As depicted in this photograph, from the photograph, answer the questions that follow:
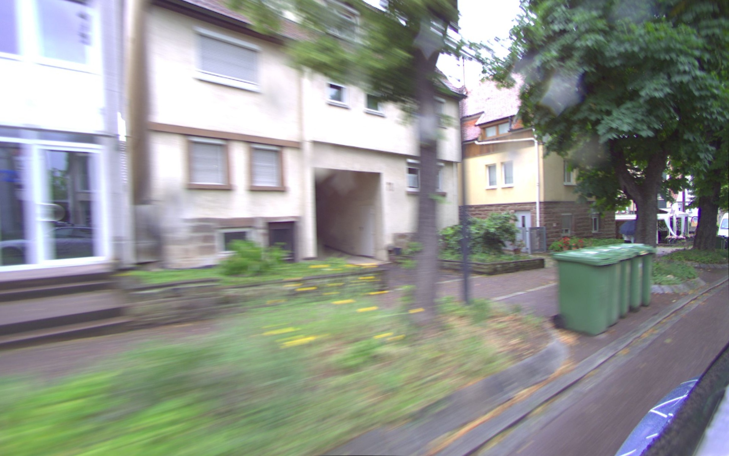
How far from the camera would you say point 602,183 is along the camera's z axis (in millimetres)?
10825

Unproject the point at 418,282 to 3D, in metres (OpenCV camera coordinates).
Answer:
(1.47, 1.40, 9.43)

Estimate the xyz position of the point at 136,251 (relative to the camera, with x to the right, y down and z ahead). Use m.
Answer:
(-4.75, 0.57, 8.02)

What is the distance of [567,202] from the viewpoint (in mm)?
19991

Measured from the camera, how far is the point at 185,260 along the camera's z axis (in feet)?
29.2

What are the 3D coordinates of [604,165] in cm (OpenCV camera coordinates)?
(717, -163, 1103)

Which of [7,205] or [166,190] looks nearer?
[166,190]

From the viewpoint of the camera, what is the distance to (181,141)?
8.85 meters

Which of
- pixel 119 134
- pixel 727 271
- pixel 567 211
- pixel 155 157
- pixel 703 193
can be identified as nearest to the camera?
pixel 119 134

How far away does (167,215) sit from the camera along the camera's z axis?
8590 millimetres

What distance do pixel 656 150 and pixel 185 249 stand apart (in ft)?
40.3

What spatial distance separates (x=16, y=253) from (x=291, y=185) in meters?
6.31

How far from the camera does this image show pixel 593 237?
19.5 m

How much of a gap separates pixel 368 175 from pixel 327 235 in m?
4.05

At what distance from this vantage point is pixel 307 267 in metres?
8.40

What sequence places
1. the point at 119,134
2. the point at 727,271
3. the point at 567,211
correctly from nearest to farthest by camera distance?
the point at 119,134
the point at 727,271
the point at 567,211

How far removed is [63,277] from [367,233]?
977cm

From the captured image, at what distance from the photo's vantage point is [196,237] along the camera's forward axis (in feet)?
29.6

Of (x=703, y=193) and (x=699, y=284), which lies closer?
(x=699, y=284)

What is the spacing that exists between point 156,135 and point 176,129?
0.46 m

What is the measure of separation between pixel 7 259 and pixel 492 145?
2075 centimetres

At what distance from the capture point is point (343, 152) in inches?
486
